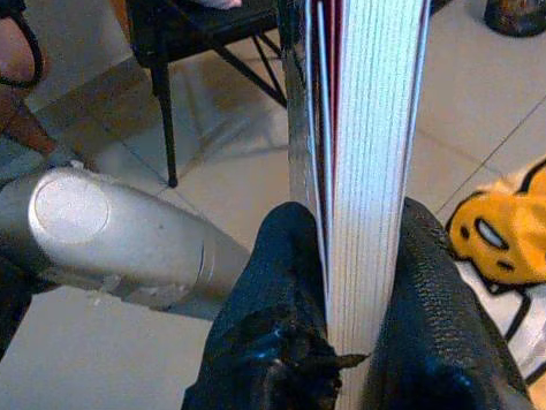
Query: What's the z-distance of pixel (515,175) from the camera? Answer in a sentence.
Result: Its depth is about 0.372 m.
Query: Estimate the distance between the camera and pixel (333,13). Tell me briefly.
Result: Depth: 0.057 m.
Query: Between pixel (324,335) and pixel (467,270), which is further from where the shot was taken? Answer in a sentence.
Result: That's pixel (467,270).
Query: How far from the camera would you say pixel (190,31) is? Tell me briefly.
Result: Somewhere near 0.891 m.
